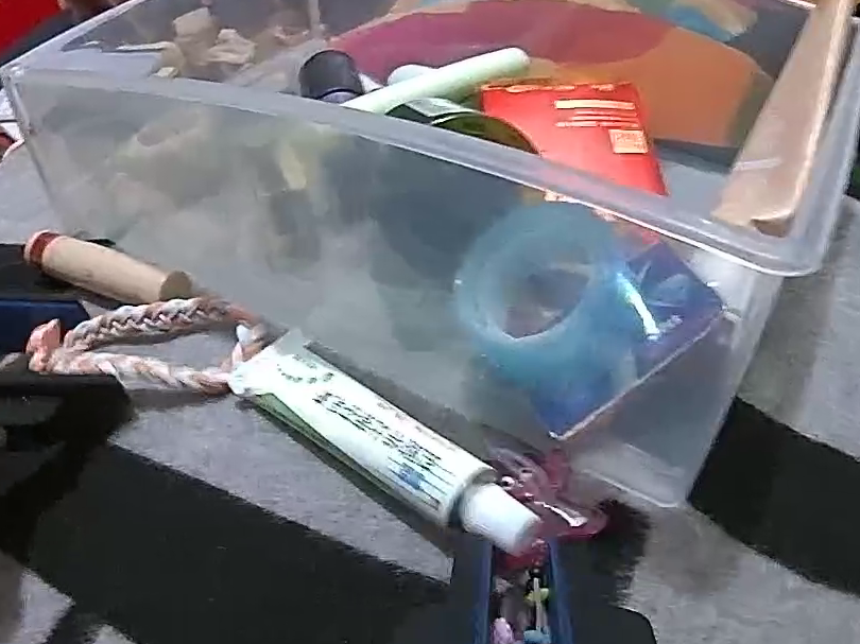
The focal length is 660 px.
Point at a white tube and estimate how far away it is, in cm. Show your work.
Location: (373, 436)
Edge pixels: (369, 479), (410, 417)
Span in the image = sqrt((410 - 369)^2 + (479 - 417)^2) = 74 px
Actual span ≈ 1.5 cm
Depth = focal length * actual span / span in the image = 660 * 1.5 / 74 = 13.4 cm
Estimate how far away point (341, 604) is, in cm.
12.2
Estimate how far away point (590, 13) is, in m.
0.21
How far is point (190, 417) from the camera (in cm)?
15.3
